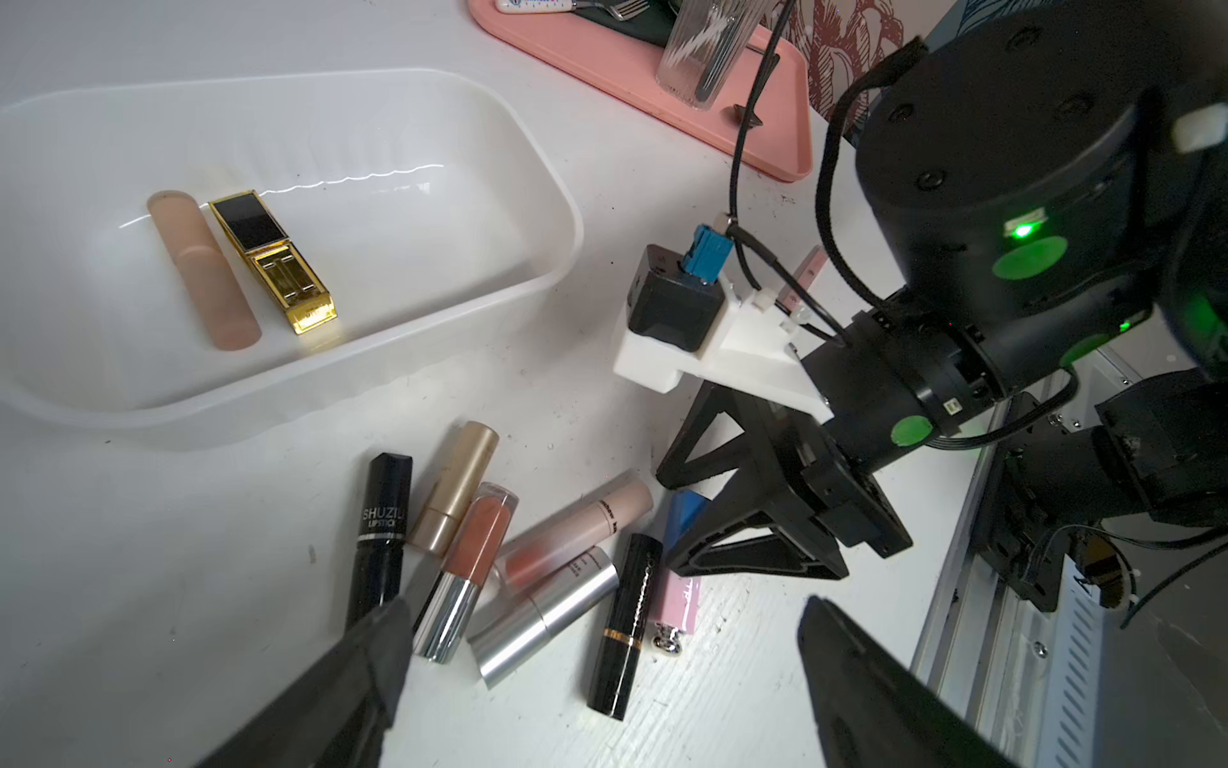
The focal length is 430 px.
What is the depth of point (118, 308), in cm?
21.7
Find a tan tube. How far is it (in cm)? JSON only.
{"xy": [215, 292], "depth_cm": 21.7}
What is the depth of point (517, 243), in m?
0.310
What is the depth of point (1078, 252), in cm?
11.1
